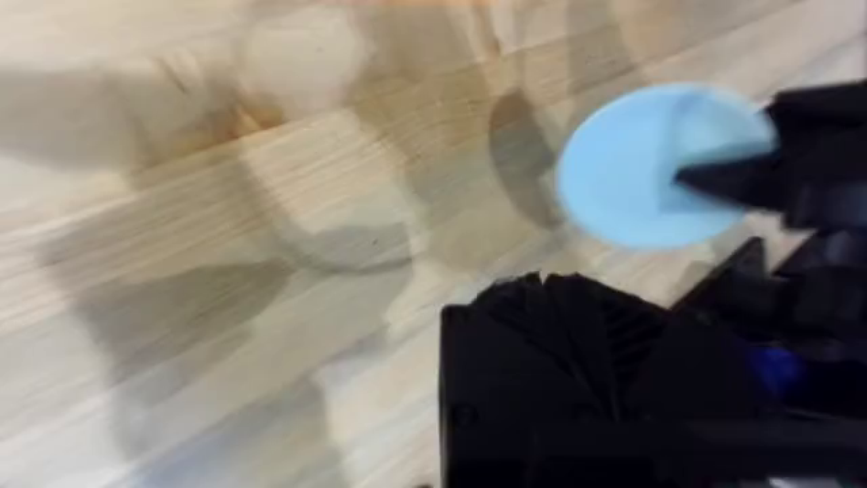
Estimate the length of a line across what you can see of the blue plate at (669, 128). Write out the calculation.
Real size ~ 10.4 cm
Edge pixels: (624, 246), (698, 85)
Apparent size = sqrt((698 - 624)**2 + (246 - 85)**2) = 177 px
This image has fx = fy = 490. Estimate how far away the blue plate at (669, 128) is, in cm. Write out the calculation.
Depth = focal length * real size / apparent size = 490 * 10.4 / 177 = 28.8 cm
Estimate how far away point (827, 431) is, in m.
0.11
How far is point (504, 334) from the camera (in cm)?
15.6
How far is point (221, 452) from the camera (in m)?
0.28
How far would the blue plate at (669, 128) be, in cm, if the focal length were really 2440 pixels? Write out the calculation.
Depth = focal length * real size / apparent size = 2440 * 10.4 / 177 = 143.4 cm
